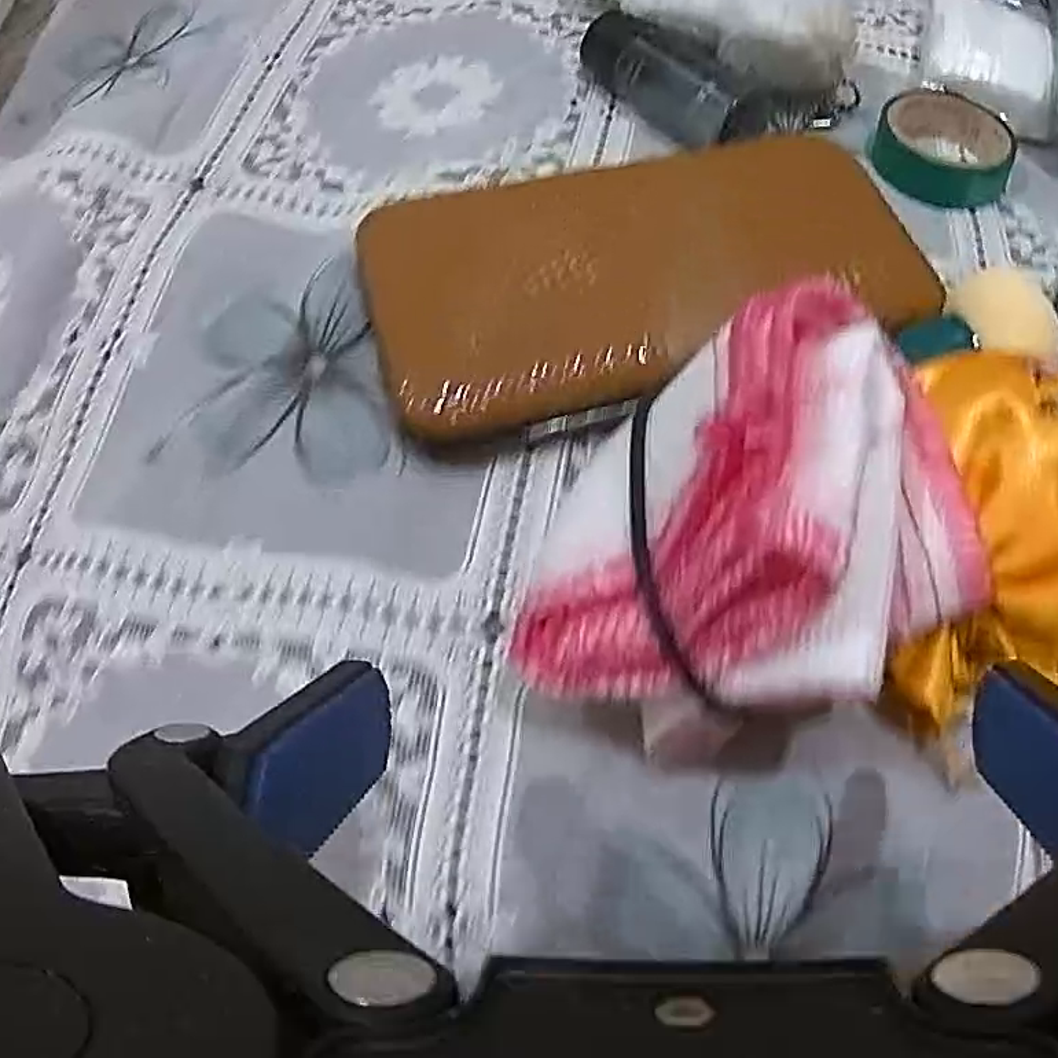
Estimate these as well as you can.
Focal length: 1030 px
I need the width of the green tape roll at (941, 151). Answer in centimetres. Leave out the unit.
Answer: 4.6
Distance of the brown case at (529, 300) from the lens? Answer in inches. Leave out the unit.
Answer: 9.6
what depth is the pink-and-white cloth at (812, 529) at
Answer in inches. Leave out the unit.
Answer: 5.8
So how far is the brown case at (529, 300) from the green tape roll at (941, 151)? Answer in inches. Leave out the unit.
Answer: 5.8
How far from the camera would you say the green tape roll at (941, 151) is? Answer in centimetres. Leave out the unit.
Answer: 31.1
